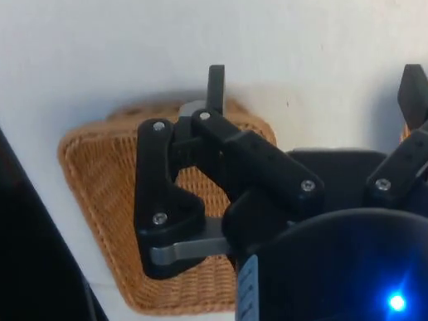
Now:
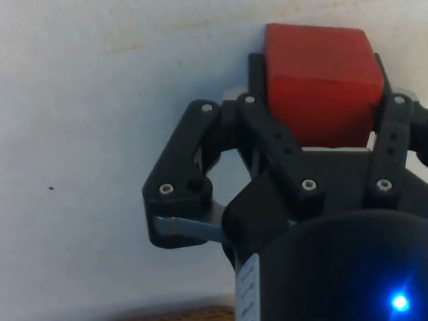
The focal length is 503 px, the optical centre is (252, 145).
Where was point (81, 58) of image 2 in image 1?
out of view
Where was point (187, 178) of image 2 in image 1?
moved
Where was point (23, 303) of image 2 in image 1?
[67, 77]
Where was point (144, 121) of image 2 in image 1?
out of view
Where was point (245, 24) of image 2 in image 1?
out of view
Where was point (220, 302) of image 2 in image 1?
[228, 94]
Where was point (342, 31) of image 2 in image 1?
out of view
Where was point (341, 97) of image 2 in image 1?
out of view
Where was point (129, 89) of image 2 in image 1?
out of view
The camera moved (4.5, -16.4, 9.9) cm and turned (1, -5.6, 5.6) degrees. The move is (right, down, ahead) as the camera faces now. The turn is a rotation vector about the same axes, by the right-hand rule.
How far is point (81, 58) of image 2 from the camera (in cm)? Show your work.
Same point in image 1: out of view, so can't triangulate
Depth: about 26.0 cm
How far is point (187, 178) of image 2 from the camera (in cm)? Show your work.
Same point in image 1: it moved, so can't triangulate
Depth: about 16.4 cm
